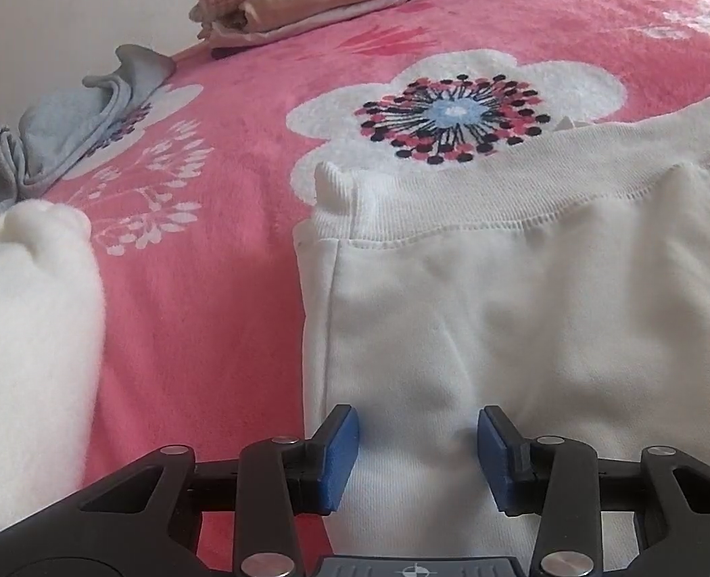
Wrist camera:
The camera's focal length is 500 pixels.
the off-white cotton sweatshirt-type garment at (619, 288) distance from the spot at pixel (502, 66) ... 26.8cm.
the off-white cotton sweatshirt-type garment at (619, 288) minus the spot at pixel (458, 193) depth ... -6.6cm.
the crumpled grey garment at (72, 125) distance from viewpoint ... 51.1cm.
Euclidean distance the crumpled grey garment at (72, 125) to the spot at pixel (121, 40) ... 111.3cm.
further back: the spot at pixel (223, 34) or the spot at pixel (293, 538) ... The spot at pixel (223, 34).
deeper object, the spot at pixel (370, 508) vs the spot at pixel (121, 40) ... The spot at pixel (121, 40).
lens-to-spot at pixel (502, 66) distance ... 37.0cm.
